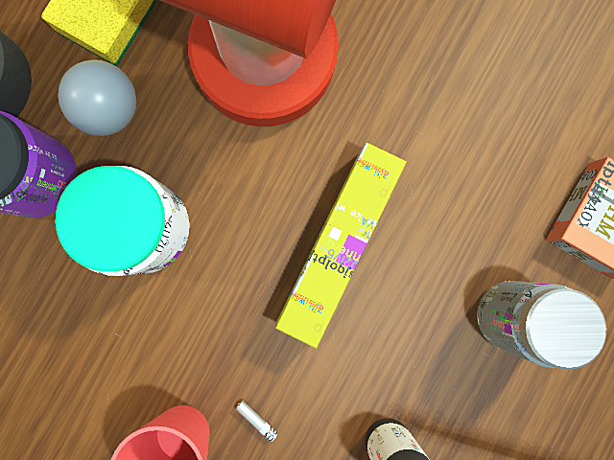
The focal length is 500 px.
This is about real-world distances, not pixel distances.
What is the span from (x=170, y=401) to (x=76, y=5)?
0.377 metres

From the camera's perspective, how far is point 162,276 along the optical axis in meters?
0.468

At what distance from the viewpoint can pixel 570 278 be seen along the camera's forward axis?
485 mm

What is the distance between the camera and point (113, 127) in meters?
0.436

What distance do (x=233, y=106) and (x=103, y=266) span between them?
0.181 metres

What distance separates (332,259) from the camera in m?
0.428

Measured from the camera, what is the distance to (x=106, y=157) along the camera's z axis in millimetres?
473

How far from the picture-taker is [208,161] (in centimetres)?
47.7

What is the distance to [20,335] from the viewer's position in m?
0.458

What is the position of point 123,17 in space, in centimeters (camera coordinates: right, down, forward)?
(-16.9, -19.5, 44.9)

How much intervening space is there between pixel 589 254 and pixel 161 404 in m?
0.412

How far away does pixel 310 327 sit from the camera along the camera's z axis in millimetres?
424

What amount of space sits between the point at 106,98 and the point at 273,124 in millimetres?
150

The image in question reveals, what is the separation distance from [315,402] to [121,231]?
0.238 meters

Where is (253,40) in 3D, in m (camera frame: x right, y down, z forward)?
(-0.039, -0.136, 0.357)

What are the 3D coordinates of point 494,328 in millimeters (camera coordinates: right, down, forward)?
(160, 84, 435)

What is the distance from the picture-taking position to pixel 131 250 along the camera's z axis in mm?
370
